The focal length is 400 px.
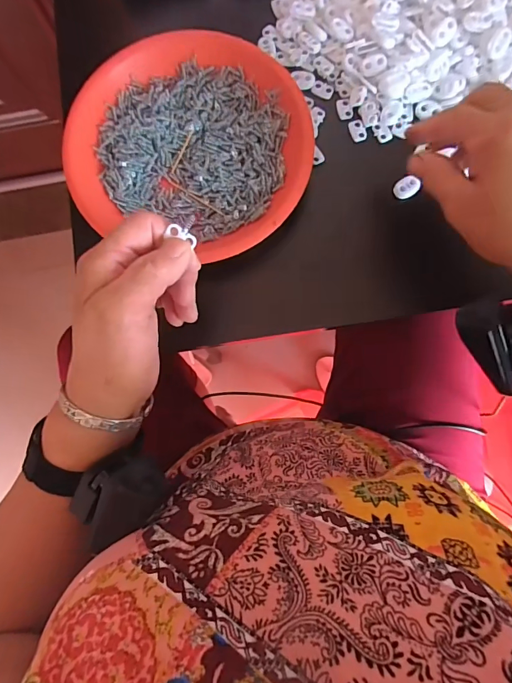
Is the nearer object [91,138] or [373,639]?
[373,639]

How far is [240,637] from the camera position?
0.168m

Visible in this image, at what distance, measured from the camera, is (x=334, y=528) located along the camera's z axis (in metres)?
0.204

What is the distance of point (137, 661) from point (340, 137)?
37.5 centimetres

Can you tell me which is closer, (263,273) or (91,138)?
(91,138)

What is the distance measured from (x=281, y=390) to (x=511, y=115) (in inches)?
33.39

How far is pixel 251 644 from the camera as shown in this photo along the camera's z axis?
0.166 m

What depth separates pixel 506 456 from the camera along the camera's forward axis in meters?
0.604

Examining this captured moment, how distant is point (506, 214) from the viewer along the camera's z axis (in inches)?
9.06

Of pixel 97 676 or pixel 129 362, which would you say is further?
pixel 129 362

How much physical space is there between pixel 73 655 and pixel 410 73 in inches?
17.39

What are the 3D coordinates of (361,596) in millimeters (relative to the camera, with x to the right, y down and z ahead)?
(46, 112, 176)

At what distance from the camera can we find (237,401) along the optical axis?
0.925 metres

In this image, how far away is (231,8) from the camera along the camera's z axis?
0.398m

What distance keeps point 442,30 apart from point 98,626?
0.458 m

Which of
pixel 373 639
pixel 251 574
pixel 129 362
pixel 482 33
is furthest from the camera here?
pixel 482 33

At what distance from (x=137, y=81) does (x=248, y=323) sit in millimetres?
235

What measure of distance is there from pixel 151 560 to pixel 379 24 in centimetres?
41.8

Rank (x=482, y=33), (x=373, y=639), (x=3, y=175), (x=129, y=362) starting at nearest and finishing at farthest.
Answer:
1. (x=373, y=639)
2. (x=129, y=362)
3. (x=482, y=33)
4. (x=3, y=175)

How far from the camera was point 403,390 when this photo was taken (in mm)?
400

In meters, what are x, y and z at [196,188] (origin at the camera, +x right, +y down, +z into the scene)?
(-0.050, -0.127, 0.332)

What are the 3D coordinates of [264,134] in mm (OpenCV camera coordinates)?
(7, -171, 331)

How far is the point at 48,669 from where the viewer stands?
6.70 inches
